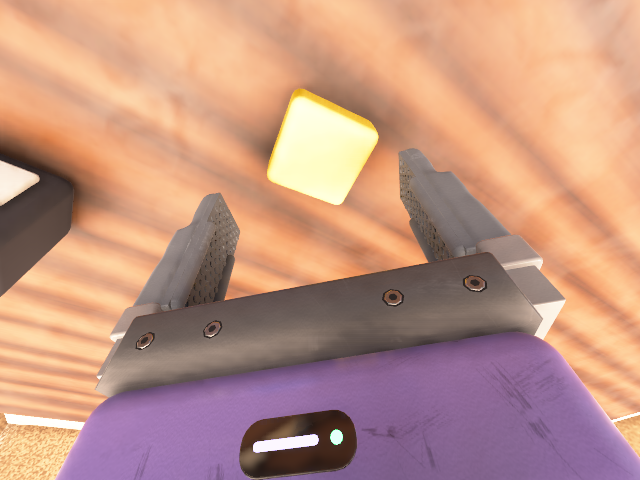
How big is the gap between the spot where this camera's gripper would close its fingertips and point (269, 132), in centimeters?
4.9

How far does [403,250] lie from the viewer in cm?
23.1

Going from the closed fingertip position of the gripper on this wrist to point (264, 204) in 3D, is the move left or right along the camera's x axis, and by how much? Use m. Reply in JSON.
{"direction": "left", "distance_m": 0.035}

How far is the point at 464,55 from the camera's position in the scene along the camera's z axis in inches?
5.64

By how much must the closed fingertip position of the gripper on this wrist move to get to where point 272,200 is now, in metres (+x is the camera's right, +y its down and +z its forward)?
(-0.029, -0.003, 0.042)

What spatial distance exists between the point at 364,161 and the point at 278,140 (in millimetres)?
48

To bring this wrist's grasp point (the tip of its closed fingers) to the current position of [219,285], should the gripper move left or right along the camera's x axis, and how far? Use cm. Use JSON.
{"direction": "left", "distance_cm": 4.2}

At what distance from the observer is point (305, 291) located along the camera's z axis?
68 mm

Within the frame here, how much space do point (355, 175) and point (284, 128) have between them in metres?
0.047

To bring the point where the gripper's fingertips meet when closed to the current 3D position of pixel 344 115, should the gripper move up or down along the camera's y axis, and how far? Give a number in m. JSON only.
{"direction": "up", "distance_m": 0.039}

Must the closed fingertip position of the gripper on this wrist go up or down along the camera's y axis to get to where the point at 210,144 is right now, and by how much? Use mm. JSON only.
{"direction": "up", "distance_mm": 33}

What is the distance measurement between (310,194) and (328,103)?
0.050 meters

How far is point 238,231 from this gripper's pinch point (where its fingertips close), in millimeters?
48

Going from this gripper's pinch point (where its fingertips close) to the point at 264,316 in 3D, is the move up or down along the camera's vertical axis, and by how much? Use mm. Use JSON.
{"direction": "down", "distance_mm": 43}

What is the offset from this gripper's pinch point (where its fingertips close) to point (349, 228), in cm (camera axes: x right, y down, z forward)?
(2.7, 1.6, 6.2)

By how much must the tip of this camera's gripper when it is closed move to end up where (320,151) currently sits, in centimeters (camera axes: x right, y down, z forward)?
(0.4, -2.2, -0.5)

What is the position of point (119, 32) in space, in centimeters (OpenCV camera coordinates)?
(-9.5, -9.9, 13.0)

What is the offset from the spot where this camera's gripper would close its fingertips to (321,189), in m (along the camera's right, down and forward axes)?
(0.005, -0.005, 0.010)

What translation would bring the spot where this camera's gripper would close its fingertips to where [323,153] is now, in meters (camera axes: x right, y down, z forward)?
(0.006, -0.022, -0.004)

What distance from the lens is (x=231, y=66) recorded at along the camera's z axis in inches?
5.56
